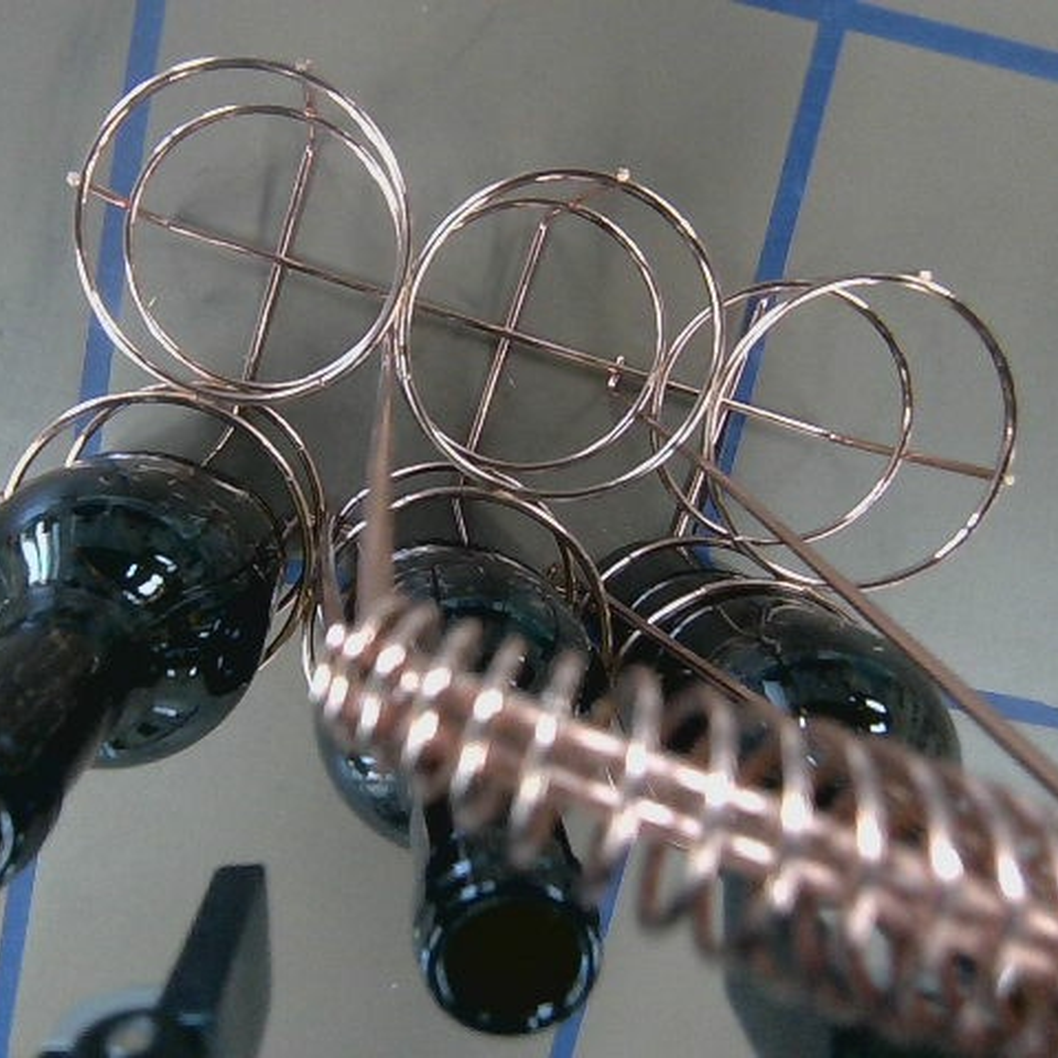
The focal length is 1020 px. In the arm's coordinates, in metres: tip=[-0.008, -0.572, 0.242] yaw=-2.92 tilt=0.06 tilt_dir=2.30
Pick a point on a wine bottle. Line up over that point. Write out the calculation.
Wine bottle: pixel (115, 589)
Going straight down, the gripper lands at: (494, 905)
Gap right in the picture ≈ -0.073 m
Gap up in the picture ≈ 0.039 m
Picture right, in the arm's axes = (cos(yaw), sin(yaw)) = (cos(-2.92), sin(-2.92)) = (-0.976, -0.220)
Picture up, in the arm's axes = (-sin(yaw), cos(yaw)) = (0.220, -0.976)
Move = gap right × picture right + gap up × picture up = -0.073 × (-0.976, -0.220) + 0.039 × (0.220, -0.976) = (0.080, -0.022) m
Goal = tip + move = (-0.008, -0.572) + (0.080, -0.022) = (0.072, -0.594) m
Length of the move = √(0.080² + (-0.022)²) = 0.083 m
Lined up before moving (within 0.02 m)? 0.083 ≥ 0.02, so no
